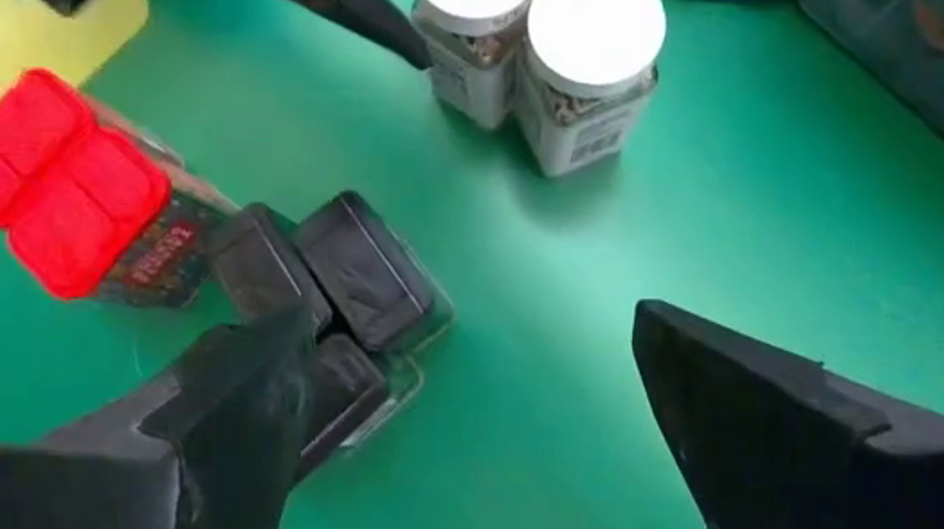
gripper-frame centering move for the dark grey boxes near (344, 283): 39 mm to the left, 42 mm down
